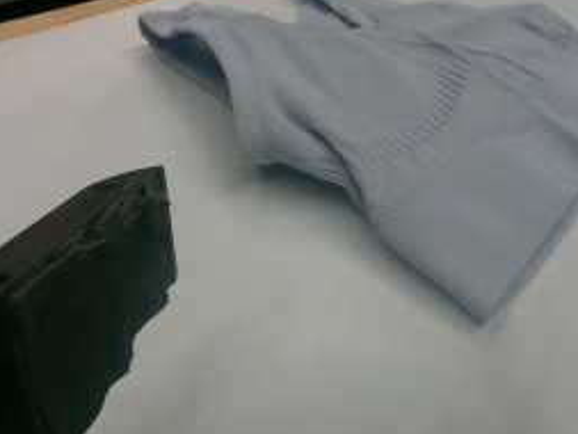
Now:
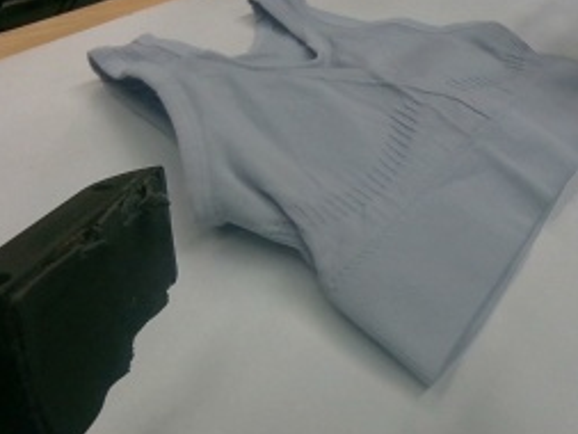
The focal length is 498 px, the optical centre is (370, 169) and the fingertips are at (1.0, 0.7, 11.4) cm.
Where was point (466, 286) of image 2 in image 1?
[519, 231]
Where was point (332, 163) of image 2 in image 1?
[381, 111]
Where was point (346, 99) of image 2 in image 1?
[393, 56]
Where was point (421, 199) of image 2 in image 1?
[471, 149]
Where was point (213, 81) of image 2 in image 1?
[263, 34]
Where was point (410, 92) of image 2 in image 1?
[458, 51]
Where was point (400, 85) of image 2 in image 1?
[449, 45]
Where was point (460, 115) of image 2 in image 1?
[510, 74]
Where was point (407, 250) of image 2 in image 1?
[458, 192]
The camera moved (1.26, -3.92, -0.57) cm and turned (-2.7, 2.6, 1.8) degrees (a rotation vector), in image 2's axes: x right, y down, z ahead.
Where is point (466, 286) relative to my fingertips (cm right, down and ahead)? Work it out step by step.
Same point in image 1: (519, 231)
Lens distortion: small
Without the rotation = (519, 231) rotated by (2.7, -2.6, -1.8) degrees = (496, 202)
Shift in y = 202 - 286 = -84 px
Pixels from centre = 202 - 169 = 33 px
Depth = (focal length · move down - pixels from centre · move ahead) / shift = (498 · (-3.92) - 33 · (-0.57)) / (-84) = (-1952.16 - (-18.81)) / (-84) = -1933.35 / (-84) = 23.0 cm
Right of the camera = (x - centre x) · depth / focal length = (466 - 370) · 23.0 / 498 = 4.4 cm
Down from the camera = (y - centre y) · depth / focal length = (286 - 169) · 23.0 / 498 = 5.4 cm
Offset = (right, down, depth) - fingertips = (4.4, 5.4, 23.0) - (1.0, 0.7, 11.4) = (3.4, 4.7, 11.6) cm
If I closed now, would that point be between the fingertips? no
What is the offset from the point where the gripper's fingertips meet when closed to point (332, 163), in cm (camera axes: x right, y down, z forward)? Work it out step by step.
Same point in image 1: (381, 111)
Lens distortion: small
Without the rotation = (381, 111) rotated by (2.7, -2.6, -1.8) degrees = (356, 87)
Shift in y = 87 - 163 = -76 px
Pixels from centre = 87 - 169 = -82 px
Depth = (focal length · move down - pixels from centre · move ahead) / shift = (498 · (-3.92) - (-82) · (-0.57)) / (-76) = (-1952.16 - 46.74) / (-76) = -1998.9 / (-76) = 26.3 cm
Right of the camera = (x - centre x) · depth / focal length = (332 - 370) · 26.3 / 498 = -2.0 cm
Down from the camera = (y - centre y) · depth / focal length = (163 - 169) · 26.3 / 498 = -0.3 cm
Offset = (right, down, depth) - fingertips = (-2.0, -0.3, 26.3) - (1.0, 0.7, 11.4) = (-3.0, -1.0, 14.9) cm
If I closed now, would that point be between the fingertips? no
